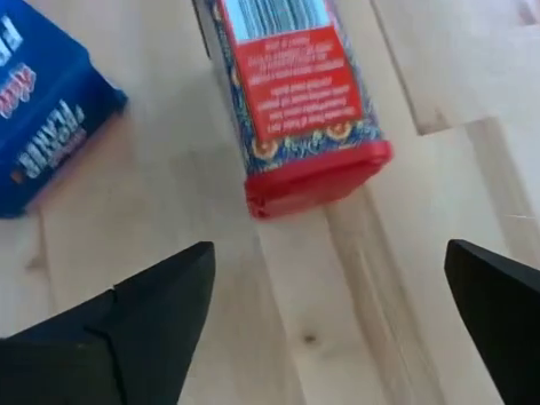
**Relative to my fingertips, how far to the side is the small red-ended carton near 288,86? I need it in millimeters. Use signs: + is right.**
-15

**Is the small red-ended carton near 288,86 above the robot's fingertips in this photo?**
yes

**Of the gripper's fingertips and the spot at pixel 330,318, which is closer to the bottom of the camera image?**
the spot at pixel 330,318

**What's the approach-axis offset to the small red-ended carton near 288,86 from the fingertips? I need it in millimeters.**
18

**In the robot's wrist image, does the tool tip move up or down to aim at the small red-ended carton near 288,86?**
up

